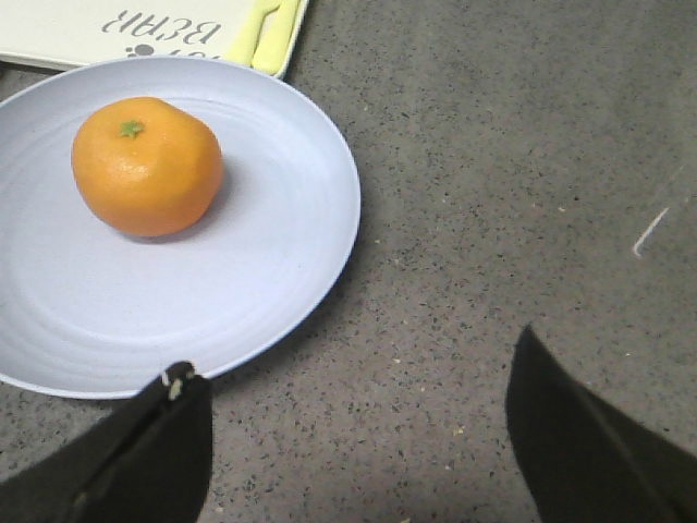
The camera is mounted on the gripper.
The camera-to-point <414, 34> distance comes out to 42.9cm.
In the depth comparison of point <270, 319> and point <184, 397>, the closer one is point <184, 397>.
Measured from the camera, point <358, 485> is 23.9cm away.
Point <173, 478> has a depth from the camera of 9.6cm.
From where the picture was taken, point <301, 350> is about 27.4cm away.
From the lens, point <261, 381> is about 26.4cm away.
